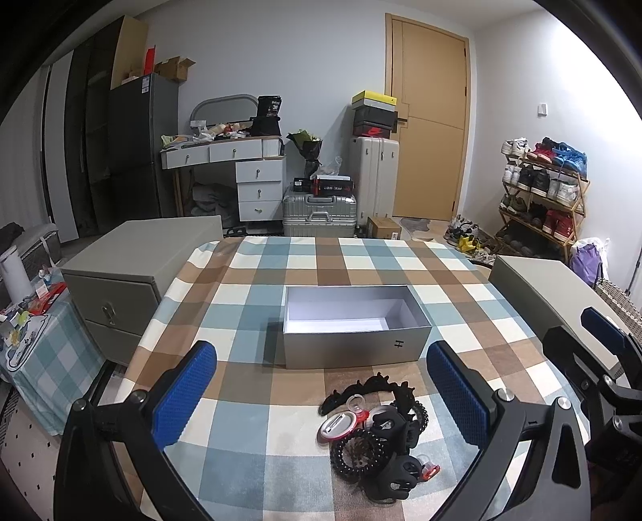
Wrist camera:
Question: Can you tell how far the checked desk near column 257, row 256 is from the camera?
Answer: Roughly 564 mm

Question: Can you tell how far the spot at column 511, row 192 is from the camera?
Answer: Roughly 1370 mm

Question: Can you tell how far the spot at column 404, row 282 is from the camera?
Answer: Roughly 486 mm

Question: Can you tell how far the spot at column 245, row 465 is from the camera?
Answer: Roughly 181 mm

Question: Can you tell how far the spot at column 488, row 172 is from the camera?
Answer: Roughly 1754 mm

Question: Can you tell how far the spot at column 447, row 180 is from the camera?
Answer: Roughly 2123 mm

